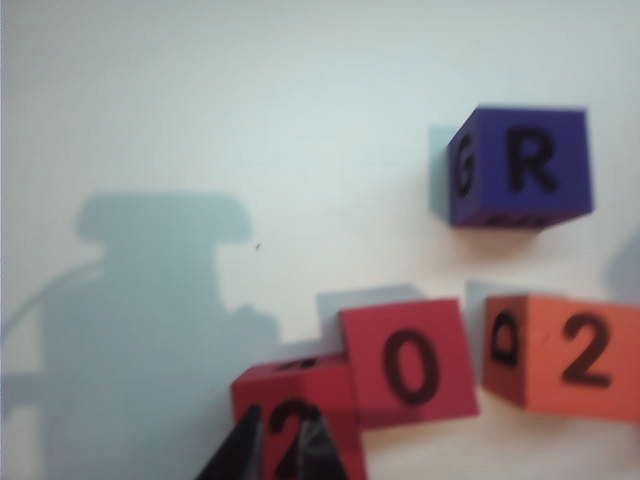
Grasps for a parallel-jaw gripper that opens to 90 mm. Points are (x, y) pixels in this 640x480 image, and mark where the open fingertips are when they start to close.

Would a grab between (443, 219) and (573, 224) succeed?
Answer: Yes

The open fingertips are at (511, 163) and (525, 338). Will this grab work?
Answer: No

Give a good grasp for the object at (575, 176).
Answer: [[503, 96], [512, 263]]

